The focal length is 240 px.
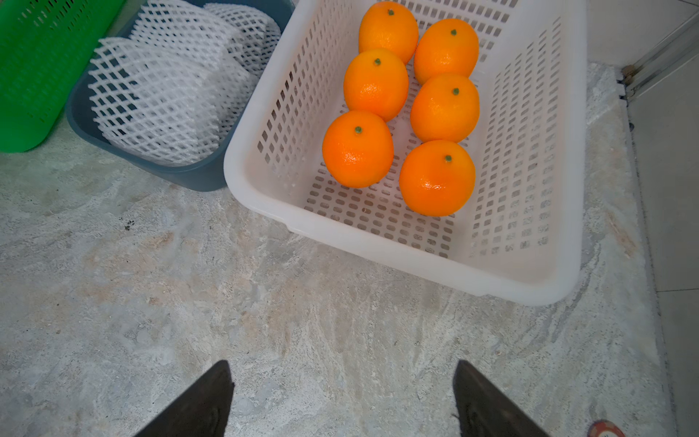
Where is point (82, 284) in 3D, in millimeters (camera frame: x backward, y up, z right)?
(-255, -51, -266)

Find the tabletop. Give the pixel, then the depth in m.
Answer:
(152, 302), 0.253 m

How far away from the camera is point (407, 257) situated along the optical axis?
0.17 meters

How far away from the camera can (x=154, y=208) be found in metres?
0.28

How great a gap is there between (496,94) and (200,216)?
394mm

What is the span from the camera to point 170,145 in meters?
0.25

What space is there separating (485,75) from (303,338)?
0.40 m

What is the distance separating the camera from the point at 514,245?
21.8 cm

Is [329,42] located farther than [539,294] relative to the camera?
Yes

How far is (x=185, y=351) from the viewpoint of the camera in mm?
242

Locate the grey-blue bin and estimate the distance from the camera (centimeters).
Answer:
(182, 177), 23.7 centimeters

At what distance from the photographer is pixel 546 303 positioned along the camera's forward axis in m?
0.17

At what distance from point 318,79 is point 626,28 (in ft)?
1.50

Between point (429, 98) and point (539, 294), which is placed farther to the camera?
point (429, 98)

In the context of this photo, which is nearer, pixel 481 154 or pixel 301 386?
pixel 301 386

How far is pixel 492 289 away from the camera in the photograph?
0.17 m

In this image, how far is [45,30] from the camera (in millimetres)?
269

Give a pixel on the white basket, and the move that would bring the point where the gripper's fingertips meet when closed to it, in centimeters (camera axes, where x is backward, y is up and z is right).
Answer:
(377,242), offset (-7.8, 4.3, 2.7)

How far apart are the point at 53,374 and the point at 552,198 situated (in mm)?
471

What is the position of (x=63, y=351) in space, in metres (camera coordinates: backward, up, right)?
(-0.237, -0.108, -0.267)
